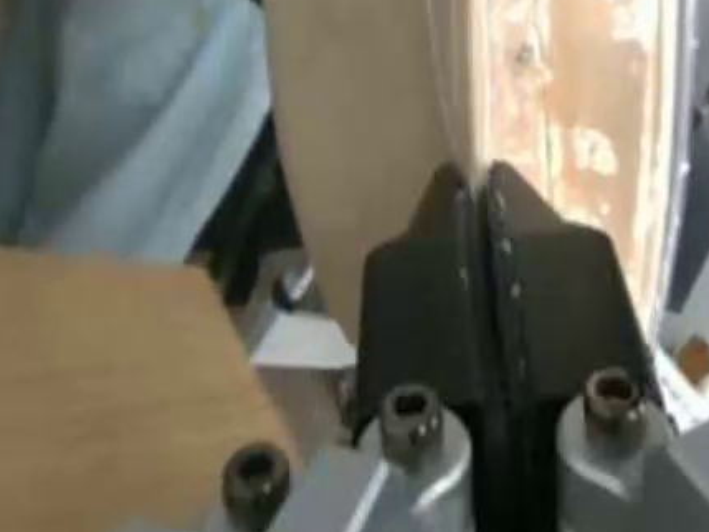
Point (410, 286) is at a depth of 12.9 centimetres.
Seen from the camera, of point (640, 53) and point (564, 323) the further one is point (640, 53).
The distance from point (592, 327) to point (640, 53) is 9.1 centimetres.
